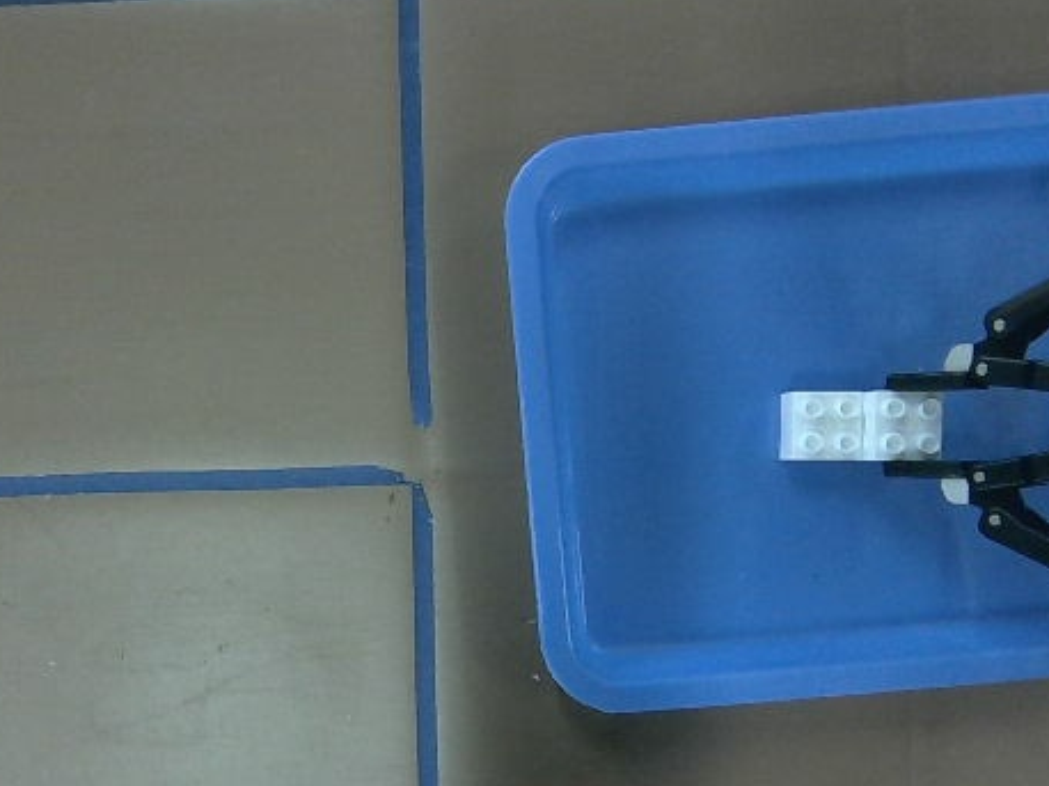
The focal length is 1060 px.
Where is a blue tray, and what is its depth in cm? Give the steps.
Position in the image: (708, 271)
Edge pixels: (809, 119), (855, 690)
Size in the image = sqrt((855 - 809)**2 + (690 - 119)**2) = 573 px
True size ~ 26.2 cm
Distance from the camera = focal length * true size / size in the image = 1060 * 26.2 / 573 = 48.5 cm
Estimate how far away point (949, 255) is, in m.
0.510
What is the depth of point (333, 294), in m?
0.520
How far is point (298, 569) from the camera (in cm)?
52.5
